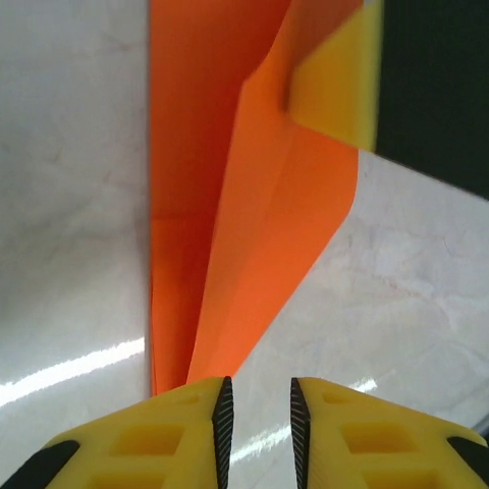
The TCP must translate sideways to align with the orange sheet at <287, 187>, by 11 millimetres right.
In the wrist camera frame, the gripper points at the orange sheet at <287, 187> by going up.
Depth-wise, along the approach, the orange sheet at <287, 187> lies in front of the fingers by 85 millimetres.
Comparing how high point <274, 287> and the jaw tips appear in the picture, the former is higher.
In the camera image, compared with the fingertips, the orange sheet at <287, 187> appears higher.
